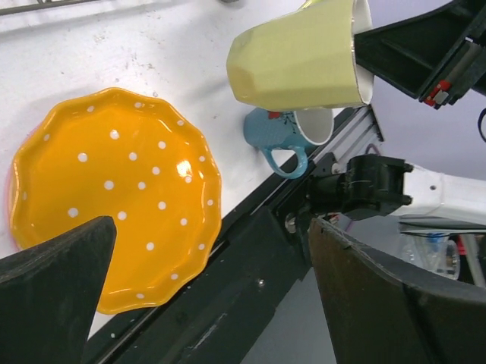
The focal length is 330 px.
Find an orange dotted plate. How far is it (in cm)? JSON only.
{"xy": [113, 159], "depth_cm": 29.4}
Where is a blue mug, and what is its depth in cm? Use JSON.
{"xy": [294, 130], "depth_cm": 39.1}
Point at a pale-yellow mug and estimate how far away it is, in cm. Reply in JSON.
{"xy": [294, 71], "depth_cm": 25.1}
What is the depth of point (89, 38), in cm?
34.1
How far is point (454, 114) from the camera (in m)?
0.62
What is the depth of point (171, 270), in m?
0.32
